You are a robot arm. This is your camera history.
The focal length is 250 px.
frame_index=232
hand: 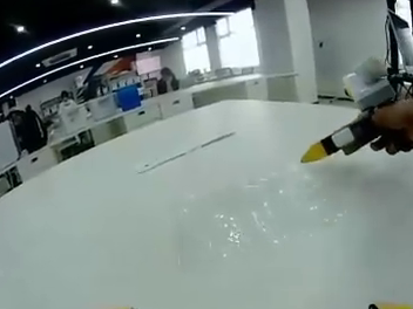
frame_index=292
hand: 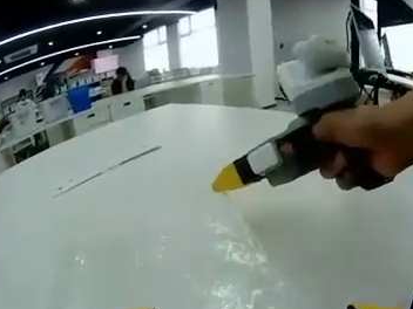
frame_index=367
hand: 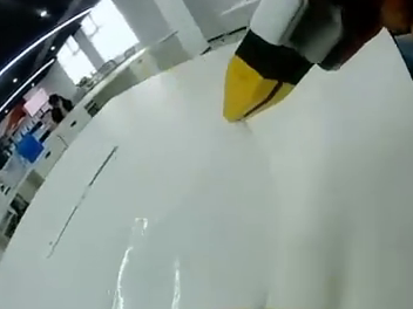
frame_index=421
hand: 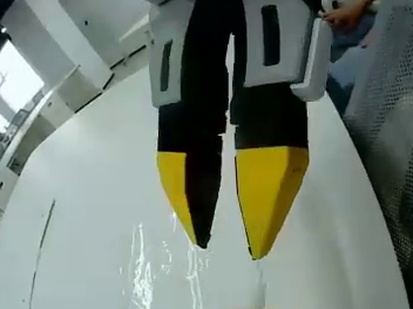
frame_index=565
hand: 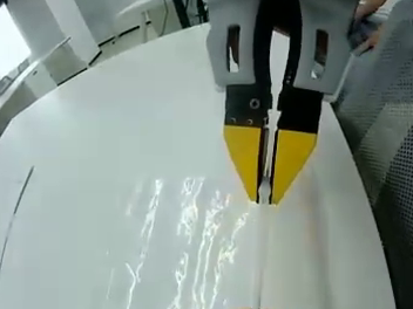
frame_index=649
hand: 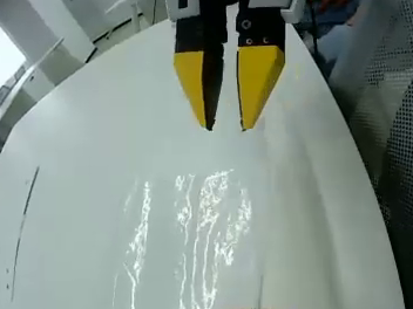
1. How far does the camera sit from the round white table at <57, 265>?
0.288 metres
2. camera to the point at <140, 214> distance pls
0.267 metres
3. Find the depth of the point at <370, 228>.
0.159 metres
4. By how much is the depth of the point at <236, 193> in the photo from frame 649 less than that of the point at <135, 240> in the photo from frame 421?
0.058 metres
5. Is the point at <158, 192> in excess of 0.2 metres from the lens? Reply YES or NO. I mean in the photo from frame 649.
YES
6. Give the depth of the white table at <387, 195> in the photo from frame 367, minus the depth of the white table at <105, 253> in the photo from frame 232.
-0.164 metres
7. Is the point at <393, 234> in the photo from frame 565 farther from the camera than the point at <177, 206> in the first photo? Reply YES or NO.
NO
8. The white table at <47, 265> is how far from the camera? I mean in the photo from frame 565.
0.271 metres
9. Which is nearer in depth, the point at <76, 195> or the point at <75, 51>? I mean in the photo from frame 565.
the point at <76, 195>
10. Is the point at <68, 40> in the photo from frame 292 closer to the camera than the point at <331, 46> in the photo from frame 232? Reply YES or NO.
NO
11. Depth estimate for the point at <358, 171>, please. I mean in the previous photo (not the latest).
0.211 metres
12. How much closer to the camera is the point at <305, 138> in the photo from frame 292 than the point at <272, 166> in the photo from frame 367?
0.039 metres
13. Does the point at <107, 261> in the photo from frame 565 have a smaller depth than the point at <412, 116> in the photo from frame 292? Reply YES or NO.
NO
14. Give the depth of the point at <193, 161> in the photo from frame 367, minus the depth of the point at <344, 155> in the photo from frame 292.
0.135 metres
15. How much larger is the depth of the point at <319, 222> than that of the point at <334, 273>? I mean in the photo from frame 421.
0.035 metres
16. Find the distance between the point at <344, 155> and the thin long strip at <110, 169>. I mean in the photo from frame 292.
0.491 metres
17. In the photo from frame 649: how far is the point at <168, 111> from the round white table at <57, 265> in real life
0.274 metres
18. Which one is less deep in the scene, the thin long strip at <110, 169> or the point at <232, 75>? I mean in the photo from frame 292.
the thin long strip at <110, 169>
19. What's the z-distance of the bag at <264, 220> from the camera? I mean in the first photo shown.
0.312 metres
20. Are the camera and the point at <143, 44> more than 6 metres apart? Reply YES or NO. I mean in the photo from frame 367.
NO
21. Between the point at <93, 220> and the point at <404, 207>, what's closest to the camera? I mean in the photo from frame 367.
the point at <404, 207>
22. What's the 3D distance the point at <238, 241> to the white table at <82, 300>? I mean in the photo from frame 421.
0.244 metres
